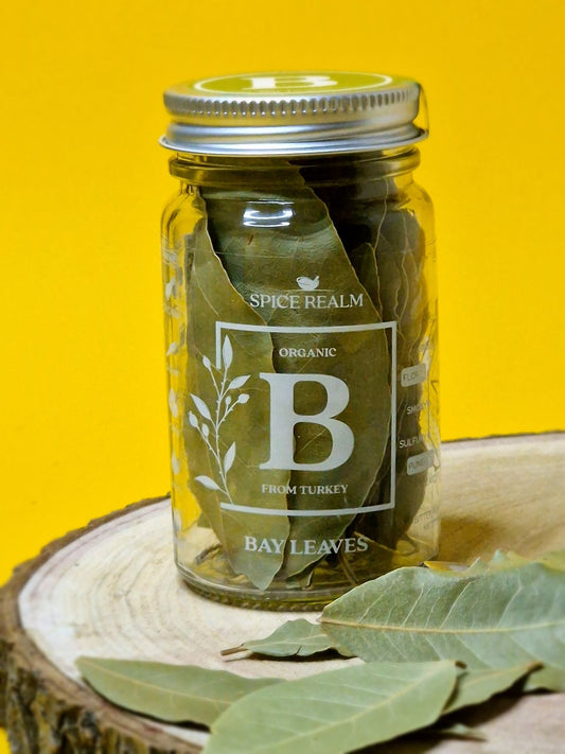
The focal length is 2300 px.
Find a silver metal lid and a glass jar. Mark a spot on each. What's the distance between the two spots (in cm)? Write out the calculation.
Silver metal lid: pixel (294, 114), depth ≈ 41.8 cm
Glass jar: pixel (301, 335), depth ≈ 42.6 cm
Gap in the image plane ≈ 4.0 cm
Depth gap = 42.6 - 41.8 = 0.8 cm
Total distance = √(gap in the image plane² + depth gap²) = √(4.0² + 0.8²) = 4.1 cm
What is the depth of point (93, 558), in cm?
46.3
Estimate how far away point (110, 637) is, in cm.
42.7
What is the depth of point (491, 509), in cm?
49.5
